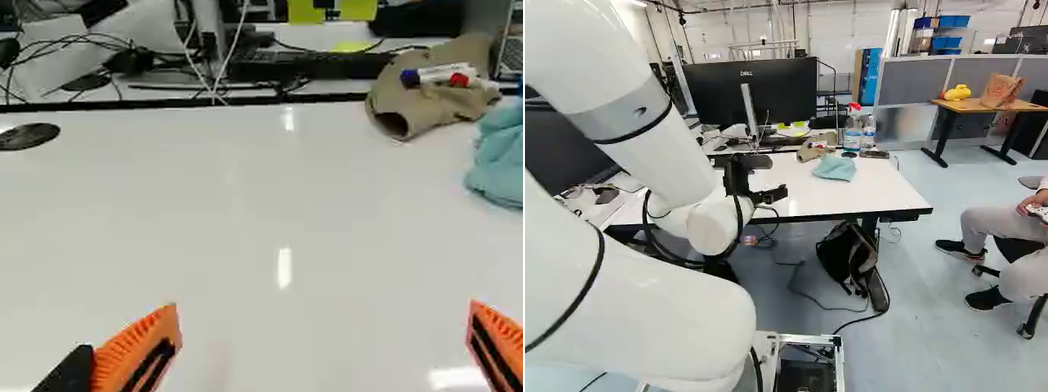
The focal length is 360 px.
What depth does the camera see the white table at (274,311) at? Tell me briefly.
Roughly 28.8 cm.
Measure the surface at (400,96) to the white table at (274,311), straight line. Tell me briefly.
Around 47.1 cm, point to point.
What's the spatial distance between the surface at (262,190) and the surface at (290,225)? Tell me briefly.
Looks like 7.7 cm.
Estimate the distance between the camera and the surface at (187,365). Tell me briefly.
Looks like 25.6 cm.
When you look at this photo, can you tell me which of the two, the surface at (172,376) or the surface at (400,96), is positioned farther away from the camera that took it? Tell me briefly.
Farther: the surface at (400,96)
As seen in the photo, which lies farther from the camera: the surface at (290,225) or the surface at (41,163)? Answer in a sentence.
I think the surface at (41,163).
Distance of the surface at (262,190) from camera < 93 cm? (Y/N)
Y
the depth at the surface at (126,227)? Tell me briefly.
Somewhere near 39.9 cm.
